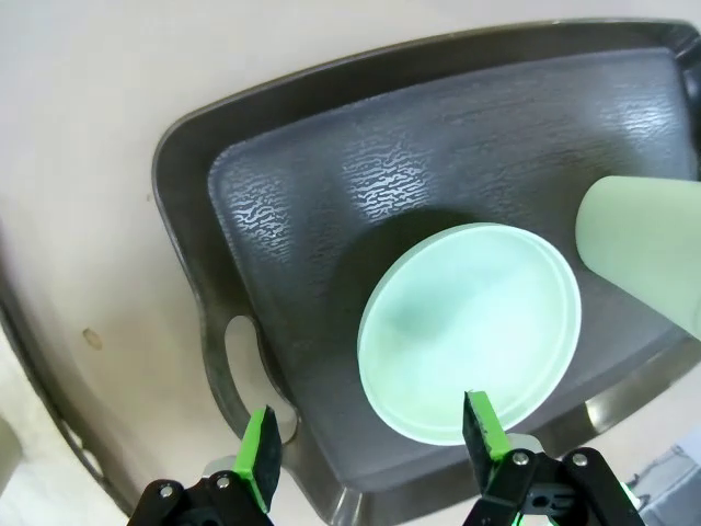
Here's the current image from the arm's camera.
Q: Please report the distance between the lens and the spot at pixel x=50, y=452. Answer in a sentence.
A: Looking through the camera, the spot at pixel x=50, y=452 is about 7.6 in away.
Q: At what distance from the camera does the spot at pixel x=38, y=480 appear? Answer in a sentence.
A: The spot at pixel x=38, y=480 sits 7.5 in from the camera.
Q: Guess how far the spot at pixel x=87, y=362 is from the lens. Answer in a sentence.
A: The spot at pixel x=87, y=362 is at a depth of 7.7 in.
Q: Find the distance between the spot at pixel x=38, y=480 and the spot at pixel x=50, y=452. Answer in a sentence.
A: The direct distance between the spot at pixel x=38, y=480 and the spot at pixel x=50, y=452 works out to 1.4 in.
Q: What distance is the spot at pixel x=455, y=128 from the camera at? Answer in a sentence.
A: The spot at pixel x=455, y=128 sits 7.7 in from the camera.
